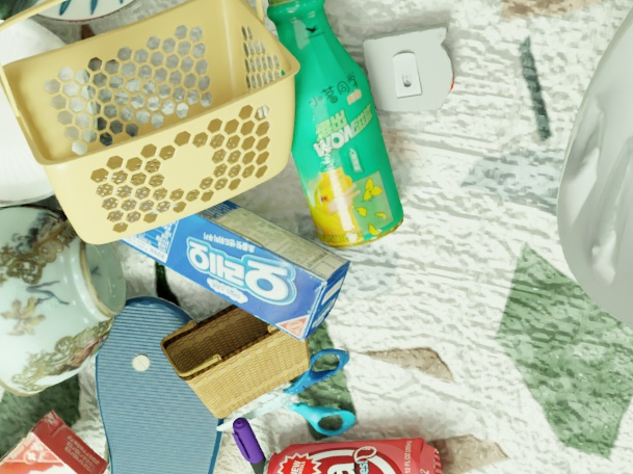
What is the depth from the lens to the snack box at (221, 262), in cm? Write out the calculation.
Edges: (128, 236), (316, 330)
True size across the line of sight ~ 16.3 cm
Size in the image = sqrt((316 - 128)**2 + (330 - 236)**2) = 210 px
Focal length ~ 950 px
Depth = focal length * true size / size in the image = 950 * 16.3 / 210 = 73.7 cm
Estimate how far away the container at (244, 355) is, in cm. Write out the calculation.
Edges: (200, 400), (304, 342)
True size across the line of sight ~ 9.7 cm
Size in the image = sqrt((304 - 200)**2 + (400 - 342)**2) = 119 px
Depth = focal length * true size / size in the image = 950 * 9.7 / 119 = 77.4 cm
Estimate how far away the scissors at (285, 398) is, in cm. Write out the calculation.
Edges: (220, 424), (355, 423)
True size across the line of sight ~ 11.4 cm
Size in the image = sqrt((355 - 220)**2 + (424 - 423)**2) = 135 px
Depth = focal length * true size / size in the image = 950 * 11.4 / 135 = 80.2 cm
